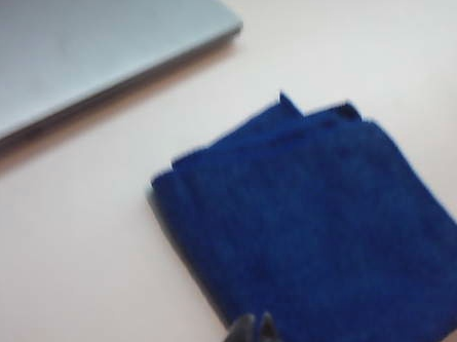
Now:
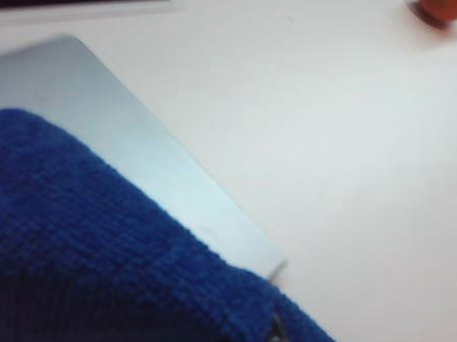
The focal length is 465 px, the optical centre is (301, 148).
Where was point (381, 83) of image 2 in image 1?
out of view
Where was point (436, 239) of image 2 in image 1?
[390, 48]
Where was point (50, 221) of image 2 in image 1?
out of view
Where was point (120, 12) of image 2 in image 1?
out of view
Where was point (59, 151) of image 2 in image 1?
moved
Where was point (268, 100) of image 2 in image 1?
out of view
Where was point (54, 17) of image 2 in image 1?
out of view
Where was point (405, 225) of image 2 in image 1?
[361, 35]
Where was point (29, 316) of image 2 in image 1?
out of view
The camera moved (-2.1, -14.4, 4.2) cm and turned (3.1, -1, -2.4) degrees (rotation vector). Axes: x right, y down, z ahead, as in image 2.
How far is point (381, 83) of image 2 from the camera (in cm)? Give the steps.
Same point in image 1: out of view, so can't triangulate
Depth by eye ≈ 50.8 cm
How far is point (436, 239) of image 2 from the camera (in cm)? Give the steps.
Same point in image 1: (390, 48)
Lens distortion: small
Corrected for the turn = (390, 48) rotated by (-3.1, 1, 2.4) degrees = (401, 78)
Shift in y = 78 - 239 = -161 px
Pixels from centre = 78 - 148 = -70 px
Depth = (focal length · move down - pixels from centre · move ahead) / shift = (465 · (-14.4) - (-70) · 4.2) / (-161) = (-6696 - (-294)) / (-161) = -6402 / (-161) = 39.8 cm
